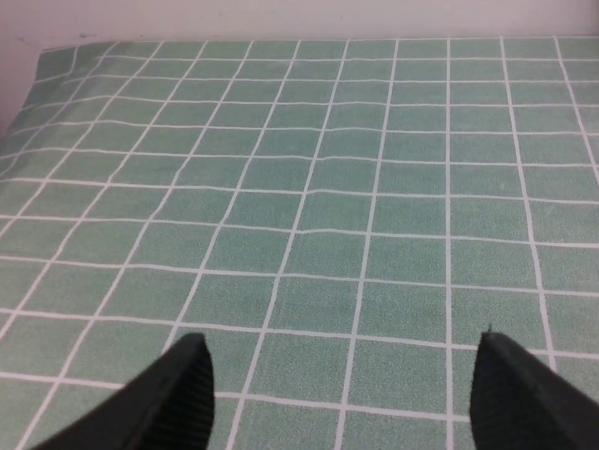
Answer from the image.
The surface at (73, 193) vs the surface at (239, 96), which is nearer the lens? the surface at (73, 193)
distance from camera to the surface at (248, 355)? around 0.280 metres
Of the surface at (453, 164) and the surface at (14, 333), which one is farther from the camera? the surface at (453, 164)
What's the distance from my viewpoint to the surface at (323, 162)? around 0.402 metres
